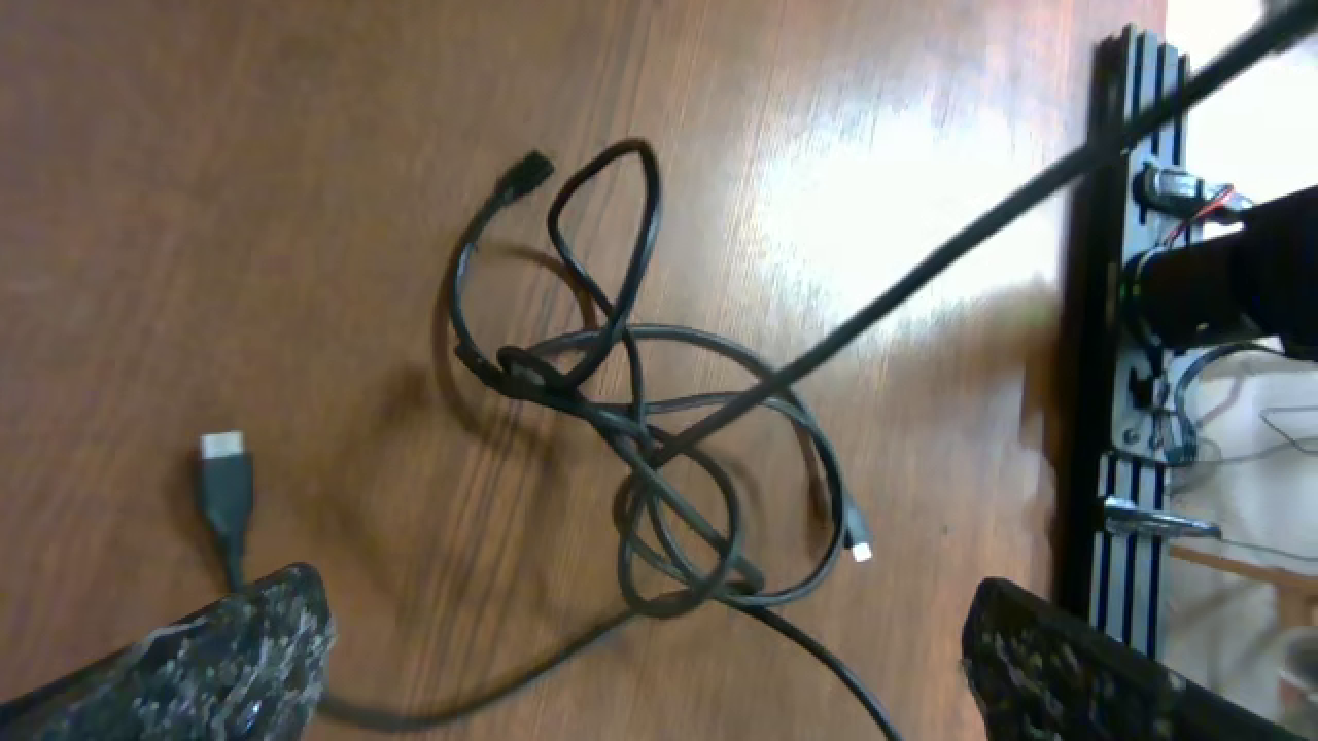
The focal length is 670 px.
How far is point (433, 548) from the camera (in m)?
0.300
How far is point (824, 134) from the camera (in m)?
0.394
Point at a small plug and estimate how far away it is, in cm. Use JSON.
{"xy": [227, 484], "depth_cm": 27.4}
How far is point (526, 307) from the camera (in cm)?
32.6
